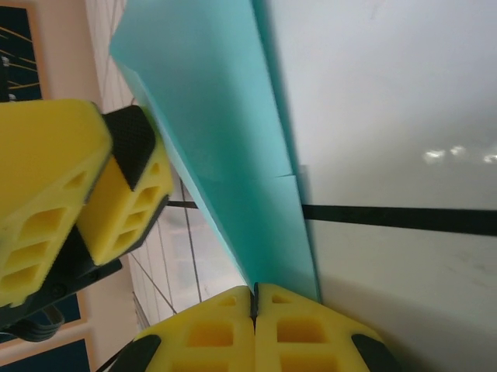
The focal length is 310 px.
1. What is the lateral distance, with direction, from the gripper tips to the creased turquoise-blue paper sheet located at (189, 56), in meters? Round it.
0.02 left
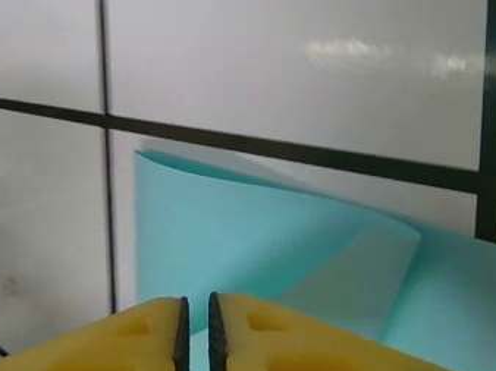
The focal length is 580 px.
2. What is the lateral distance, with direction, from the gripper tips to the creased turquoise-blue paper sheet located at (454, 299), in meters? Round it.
0.04 right
